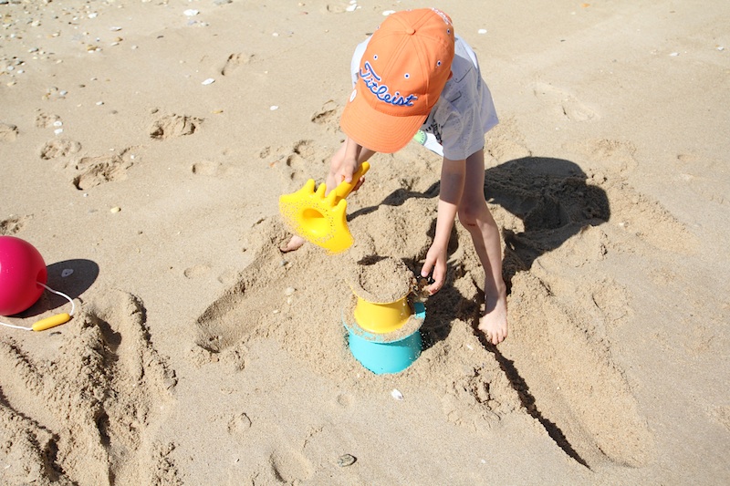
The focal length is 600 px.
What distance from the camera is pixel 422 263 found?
278 centimetres

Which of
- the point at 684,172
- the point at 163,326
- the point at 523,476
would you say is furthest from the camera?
the point at 684,172

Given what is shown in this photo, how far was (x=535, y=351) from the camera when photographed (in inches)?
105

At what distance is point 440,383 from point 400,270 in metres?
0.49

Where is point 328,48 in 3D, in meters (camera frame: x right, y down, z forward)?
(-0.28, -1.52, 4.70)

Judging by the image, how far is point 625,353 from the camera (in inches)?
100

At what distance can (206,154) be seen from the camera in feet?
11.8

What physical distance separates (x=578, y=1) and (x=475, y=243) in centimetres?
375

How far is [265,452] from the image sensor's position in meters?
2.17

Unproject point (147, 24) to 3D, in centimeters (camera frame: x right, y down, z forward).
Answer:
(-180, -181, 498)

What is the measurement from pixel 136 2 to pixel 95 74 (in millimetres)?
1292

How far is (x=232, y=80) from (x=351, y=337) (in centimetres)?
259

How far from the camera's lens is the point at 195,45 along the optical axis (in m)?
4.70

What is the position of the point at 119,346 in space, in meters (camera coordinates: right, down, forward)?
(-1.04, 0.44, 2.56)

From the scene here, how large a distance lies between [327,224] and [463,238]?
709mm

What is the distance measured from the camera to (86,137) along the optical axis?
373 centimetres

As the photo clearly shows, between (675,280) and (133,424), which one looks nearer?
(133,424)

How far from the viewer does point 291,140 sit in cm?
371

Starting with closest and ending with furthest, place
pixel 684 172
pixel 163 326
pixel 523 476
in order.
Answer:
pixel 523 476
pixel 163 326
pixel 684 172

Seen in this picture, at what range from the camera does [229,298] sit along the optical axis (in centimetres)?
273

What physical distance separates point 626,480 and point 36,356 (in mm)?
2316

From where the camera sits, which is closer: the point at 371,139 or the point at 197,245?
the point at 371,139
